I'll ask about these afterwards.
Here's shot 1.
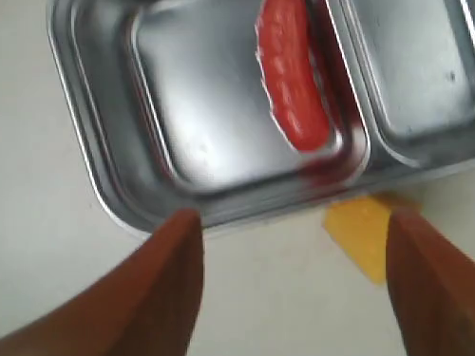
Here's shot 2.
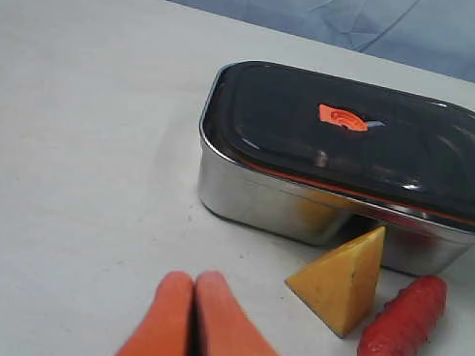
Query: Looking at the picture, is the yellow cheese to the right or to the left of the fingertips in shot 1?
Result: Right.
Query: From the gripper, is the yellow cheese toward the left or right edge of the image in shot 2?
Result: Right.
